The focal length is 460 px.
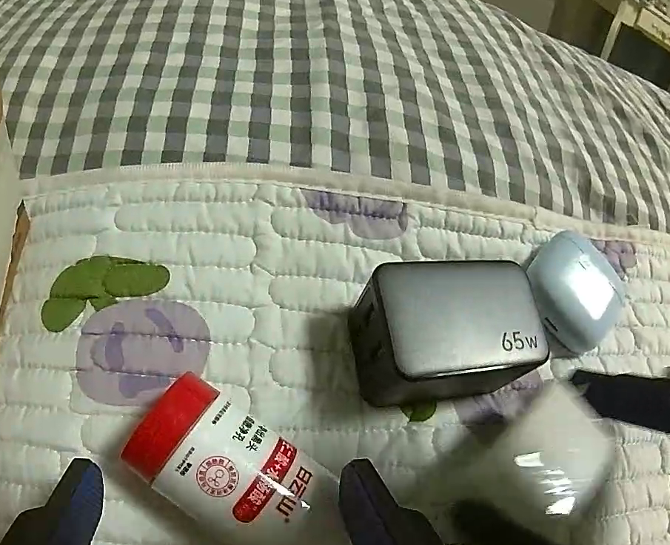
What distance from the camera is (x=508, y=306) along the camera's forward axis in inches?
6.14

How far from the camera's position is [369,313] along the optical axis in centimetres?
15.2

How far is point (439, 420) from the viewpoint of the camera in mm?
156

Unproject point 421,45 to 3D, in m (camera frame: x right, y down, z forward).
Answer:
(0.060, -0.140, 0.255)

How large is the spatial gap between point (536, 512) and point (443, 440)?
47 mm

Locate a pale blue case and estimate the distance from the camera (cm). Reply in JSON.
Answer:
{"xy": [577, 288], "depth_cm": 18.5}

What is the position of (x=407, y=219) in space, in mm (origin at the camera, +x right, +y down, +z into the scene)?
(32, -23, 196)

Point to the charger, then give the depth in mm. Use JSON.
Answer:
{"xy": [531, 466], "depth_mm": 120}

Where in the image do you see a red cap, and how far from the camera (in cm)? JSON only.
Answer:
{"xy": [171, 427], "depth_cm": 10.9}

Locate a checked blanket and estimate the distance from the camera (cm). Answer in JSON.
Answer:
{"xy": [273, 65], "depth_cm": 21.8}

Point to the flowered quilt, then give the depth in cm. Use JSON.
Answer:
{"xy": [236, 258], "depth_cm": 17.1}

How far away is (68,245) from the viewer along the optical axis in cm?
16.1

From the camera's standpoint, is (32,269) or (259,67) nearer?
(32,269)

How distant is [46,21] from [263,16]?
141 mm

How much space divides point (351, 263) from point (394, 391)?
57 mm

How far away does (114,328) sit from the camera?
14.7 cm

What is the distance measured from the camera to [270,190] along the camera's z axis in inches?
7.35

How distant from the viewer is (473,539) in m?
0.120

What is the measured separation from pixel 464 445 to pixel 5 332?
176 millimetres

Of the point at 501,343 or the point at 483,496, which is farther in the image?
the point at 501,343

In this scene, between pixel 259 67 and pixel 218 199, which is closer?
pixel 218 199

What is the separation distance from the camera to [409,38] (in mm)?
256
